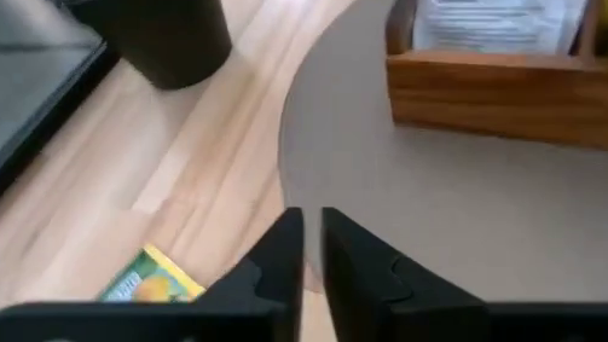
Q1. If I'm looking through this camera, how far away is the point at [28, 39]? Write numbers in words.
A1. two hundred seventy-four centimetres

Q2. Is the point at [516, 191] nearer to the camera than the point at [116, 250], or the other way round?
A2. the point at [516, 191]

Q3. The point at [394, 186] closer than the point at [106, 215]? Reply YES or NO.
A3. YES

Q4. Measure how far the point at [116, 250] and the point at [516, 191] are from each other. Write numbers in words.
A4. twenty-two centimetres

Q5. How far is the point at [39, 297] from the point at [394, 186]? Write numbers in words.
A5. twenty-two centimetres

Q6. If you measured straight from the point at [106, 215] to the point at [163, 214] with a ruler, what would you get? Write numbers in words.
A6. four centimetres

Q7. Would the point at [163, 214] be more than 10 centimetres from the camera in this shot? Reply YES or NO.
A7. YES

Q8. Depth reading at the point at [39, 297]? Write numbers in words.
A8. twenty-three centimetres

